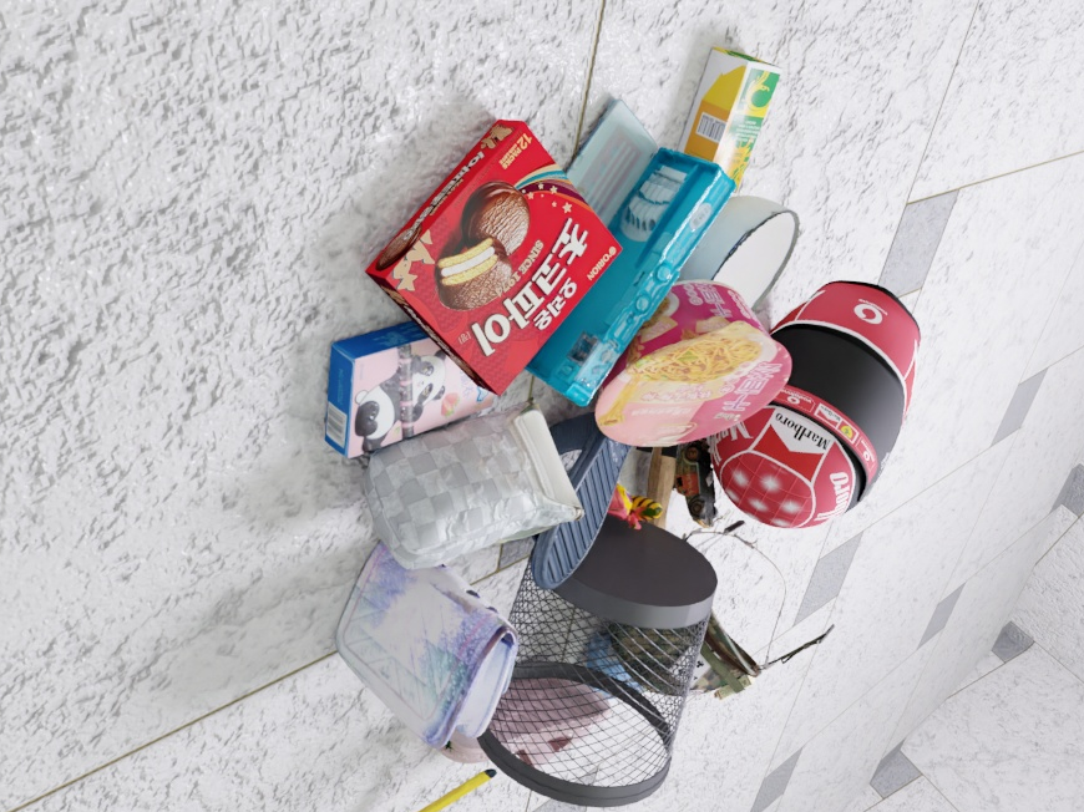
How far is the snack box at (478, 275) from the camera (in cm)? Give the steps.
Edges: (568, 178), (429, 336)
True size ≈ 15.6 cm
Size in pixels = √((568 − 429)² + (336 − 178)²) = 210 px
Focal length ≈ 1140 px
Depth = focal length × true size ÷ size in pixels = 1140 × 15.6 ÷ 210 = 84.7 cm
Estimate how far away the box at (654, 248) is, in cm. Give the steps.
Edges: (676, 150), (533, 374)
True size ≈ 22.0 cm
Size in pixels = √((676 − 533)² + (374 − 150)²) = 266 px
Depth = focal length × true size ÷ size in pixels = 1140 × 22.0 ÷ 266 = 94.3 cm
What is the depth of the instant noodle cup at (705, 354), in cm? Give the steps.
Edges: (735, 291), (620, 443)
True size ≈ 17.0 cm
Size in pixels = √((735 − 620)² + (443 − 291)²) = 191 px
Depth = focal length × true size ÷ size in pixels = 1140 × 17.0 ÷ 191 = 101.5 cm
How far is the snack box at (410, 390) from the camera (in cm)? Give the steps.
Edges: (336, 451), (494, 394)
True size ≈ 13.1 cm
Size in pixels = √((494 − 336)² + (451 − 394)²) = 168 px
Depth = focal length × true size ÷ size in pixels = 1140 × 13.1 ÷ 168 = 88.9 cm
